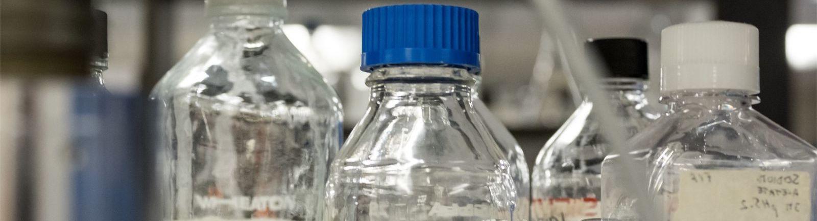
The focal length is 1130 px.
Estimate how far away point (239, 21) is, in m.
0.60
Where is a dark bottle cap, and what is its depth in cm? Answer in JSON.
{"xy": [622, 57], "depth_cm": 62.6}
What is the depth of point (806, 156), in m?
0.53
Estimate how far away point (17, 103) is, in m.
0.45
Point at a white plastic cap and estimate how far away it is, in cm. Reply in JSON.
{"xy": [710, 57], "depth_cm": 53.1}
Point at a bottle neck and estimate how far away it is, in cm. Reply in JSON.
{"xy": [421, 82], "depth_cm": 55.1}
